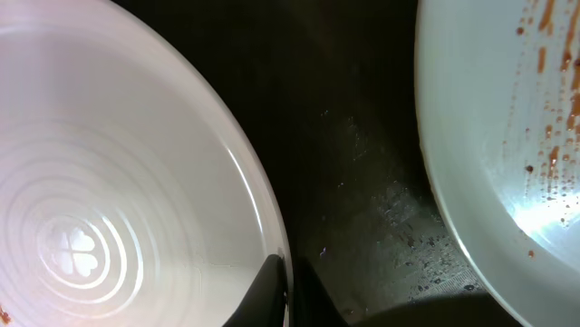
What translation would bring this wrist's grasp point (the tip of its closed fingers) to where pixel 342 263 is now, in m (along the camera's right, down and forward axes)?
(0.019, 0.000, 0.007)

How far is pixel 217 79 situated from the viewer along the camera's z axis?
9.6cm

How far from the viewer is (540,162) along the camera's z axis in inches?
3.26

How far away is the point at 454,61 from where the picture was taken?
79mm

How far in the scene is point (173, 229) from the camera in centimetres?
11.2

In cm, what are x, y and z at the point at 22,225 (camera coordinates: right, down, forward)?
(-11.2, 2.7, 12.3)

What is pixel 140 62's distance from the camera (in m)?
0.099

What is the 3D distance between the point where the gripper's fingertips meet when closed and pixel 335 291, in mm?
22

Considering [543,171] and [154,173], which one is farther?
[154,173]

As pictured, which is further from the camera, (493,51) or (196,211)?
(196,211)

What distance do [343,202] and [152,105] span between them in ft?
0.241

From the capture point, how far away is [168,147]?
0.344 ft

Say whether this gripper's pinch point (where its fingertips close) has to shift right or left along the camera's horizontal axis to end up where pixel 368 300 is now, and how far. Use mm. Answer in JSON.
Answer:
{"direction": "right", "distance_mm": 29}

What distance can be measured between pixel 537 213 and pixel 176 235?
120 millimetres

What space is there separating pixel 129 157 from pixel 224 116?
42 millimetres

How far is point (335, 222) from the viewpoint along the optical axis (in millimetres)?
99

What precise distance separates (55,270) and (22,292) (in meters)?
0.021

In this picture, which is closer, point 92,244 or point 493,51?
point 493,51

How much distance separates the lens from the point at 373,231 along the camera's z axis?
0.320ft

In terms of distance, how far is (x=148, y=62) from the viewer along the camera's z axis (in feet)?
0.323

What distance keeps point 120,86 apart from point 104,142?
22 millimetres

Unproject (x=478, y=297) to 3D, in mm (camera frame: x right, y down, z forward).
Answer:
(63, 44, 96)

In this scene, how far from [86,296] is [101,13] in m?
0.115

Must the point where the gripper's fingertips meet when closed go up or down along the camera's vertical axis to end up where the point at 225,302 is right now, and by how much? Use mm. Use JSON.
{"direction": "down", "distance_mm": 20}

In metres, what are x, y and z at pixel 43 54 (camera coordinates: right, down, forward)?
(-0.087, -0.039, 0.104)
